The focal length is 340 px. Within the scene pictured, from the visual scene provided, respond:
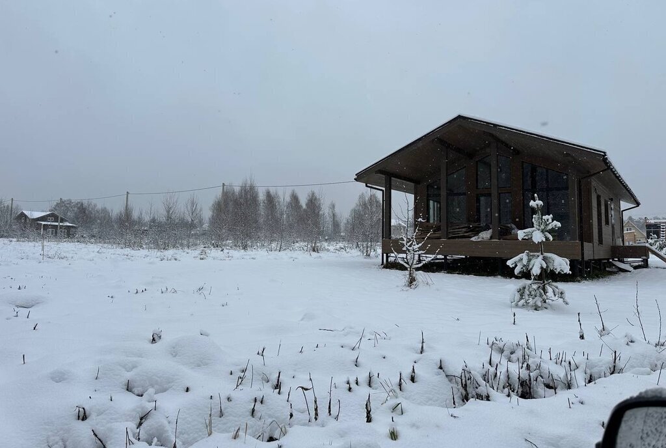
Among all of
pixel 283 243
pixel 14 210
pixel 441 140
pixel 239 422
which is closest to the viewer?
pixel 239 422

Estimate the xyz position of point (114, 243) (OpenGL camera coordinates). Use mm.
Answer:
(-18664, -1636, -28844)

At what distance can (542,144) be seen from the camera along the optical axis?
10125 millimetres

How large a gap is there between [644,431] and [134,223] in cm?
3574

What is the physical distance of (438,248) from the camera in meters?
11.6

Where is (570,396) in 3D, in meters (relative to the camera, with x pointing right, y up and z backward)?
(1.59, -1.16, -2.26)

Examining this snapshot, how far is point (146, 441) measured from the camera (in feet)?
6.31

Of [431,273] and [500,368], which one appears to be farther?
[431,273]

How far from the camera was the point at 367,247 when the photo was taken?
21000mm

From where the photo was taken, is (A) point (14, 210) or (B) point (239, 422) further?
(A) point (14, 210)

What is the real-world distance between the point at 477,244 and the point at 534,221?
15.3ft

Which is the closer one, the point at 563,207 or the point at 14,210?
the point at 563,207

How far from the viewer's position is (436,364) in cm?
286

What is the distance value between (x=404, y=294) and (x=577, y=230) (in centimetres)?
661

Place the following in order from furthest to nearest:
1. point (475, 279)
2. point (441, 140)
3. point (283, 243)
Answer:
point (283, 243) > point (441, 140) > point (475, 279)

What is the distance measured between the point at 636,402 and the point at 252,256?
1736 cm

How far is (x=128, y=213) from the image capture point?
3269cm

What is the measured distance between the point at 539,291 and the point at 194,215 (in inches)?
1198

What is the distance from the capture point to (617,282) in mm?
9914

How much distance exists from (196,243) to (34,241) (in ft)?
40.3

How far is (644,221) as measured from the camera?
57094 millimetres

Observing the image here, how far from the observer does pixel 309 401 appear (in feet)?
7.62

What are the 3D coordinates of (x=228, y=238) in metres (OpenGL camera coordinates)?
(-9.49, -1.27, -30.75)
